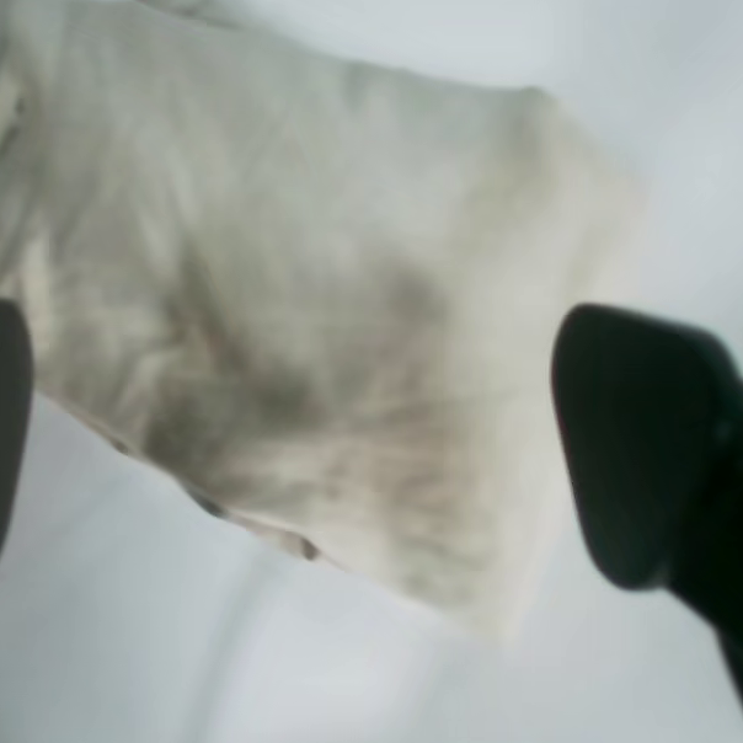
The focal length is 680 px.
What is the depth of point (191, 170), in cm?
28.7
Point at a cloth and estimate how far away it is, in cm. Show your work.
Location: (293, 234)
Endpoints: (173, 475), (324, 54)
Size in pixels = √((324 - 173)² + (475 - 54)²) = 447 px
Actual size ≈ 18.7 cm
Distance from the camera = focal length × actual size / size in pixels = 680 × 18.7 / 447 = 28.4 cm
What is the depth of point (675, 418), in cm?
7.0
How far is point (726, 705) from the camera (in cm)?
20.6
